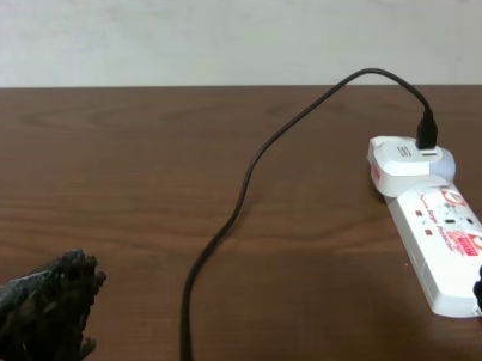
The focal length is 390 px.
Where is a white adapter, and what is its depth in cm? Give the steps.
Position in the image: (445, 237)
Edges: (399, 138), (476, 306)
Size in pixels = √((476 - 399)² + (306 - 138)²) = 185 px
Actual size ≈ 15.6 cm
Distance from the camera = focal length × actual size / size in pixels = 390 × 15.6 / 185 = 32.9 cm
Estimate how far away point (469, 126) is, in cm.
49.8
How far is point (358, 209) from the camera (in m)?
0.36
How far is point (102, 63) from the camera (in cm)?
59.0
